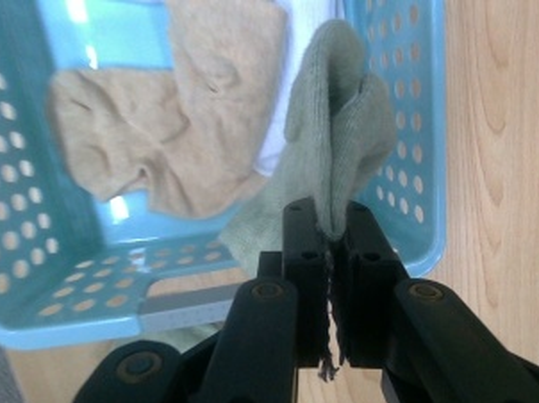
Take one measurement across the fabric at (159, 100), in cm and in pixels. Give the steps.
Real span ≈ 12.0 cm
Edge pixels: (50, 87), (270, 114)
Span in pixels = √((270 − 50)² + (114 − 87)²) = 222 px
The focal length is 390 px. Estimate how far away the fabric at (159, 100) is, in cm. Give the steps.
Depth = focal length × real span / span in pixels = 390 × 12.0 / 222 = 21.1 cm
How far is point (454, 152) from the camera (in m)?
0.260
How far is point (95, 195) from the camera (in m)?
0.225
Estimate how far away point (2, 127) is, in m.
0.190
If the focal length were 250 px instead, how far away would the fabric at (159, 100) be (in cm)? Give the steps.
Depth = focal length × real span / span in pixels = 250 × 12.0 / 222 = 13.5 cm
